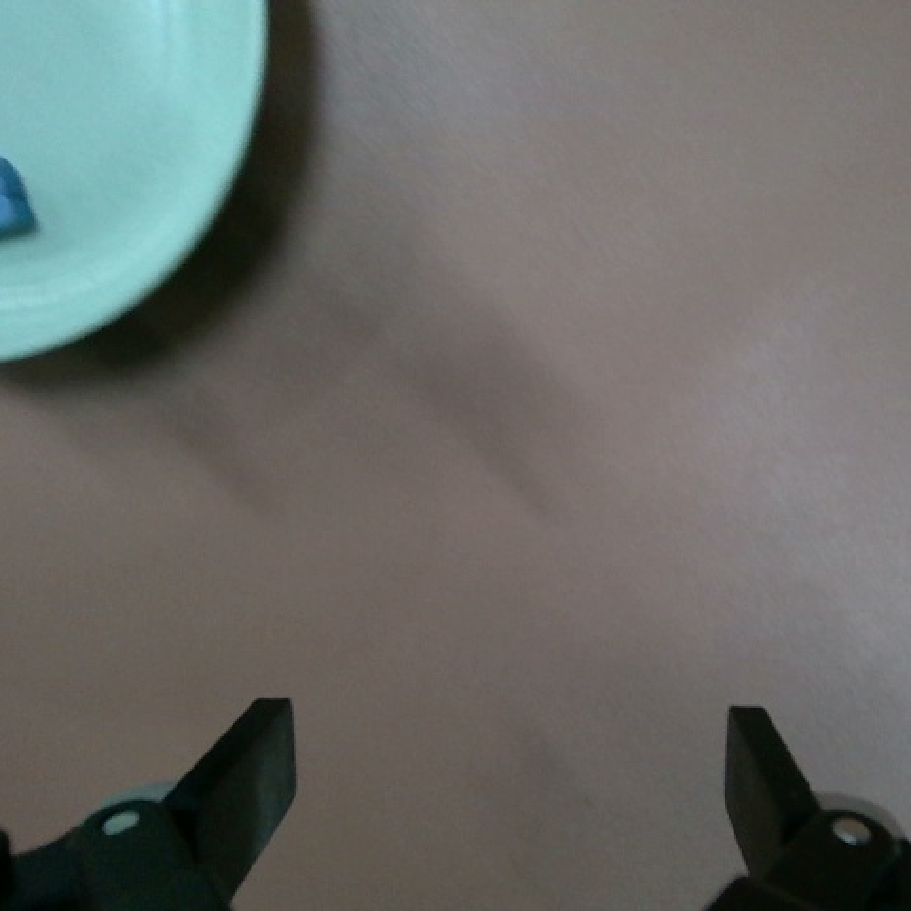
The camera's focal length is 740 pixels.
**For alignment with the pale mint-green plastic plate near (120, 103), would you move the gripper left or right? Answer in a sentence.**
To grasp the pale mint-green plastic plate, the jaws have to slide left.

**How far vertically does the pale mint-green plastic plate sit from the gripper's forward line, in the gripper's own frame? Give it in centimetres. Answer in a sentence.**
In the tool frame, the pale mint-green plastic plate's up/down displacement from the approach line is 16.5cm up.

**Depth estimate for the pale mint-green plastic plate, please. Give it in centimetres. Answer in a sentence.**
From where the picture was taken, the pale mint-green plastic plate is about 22.0cm away.

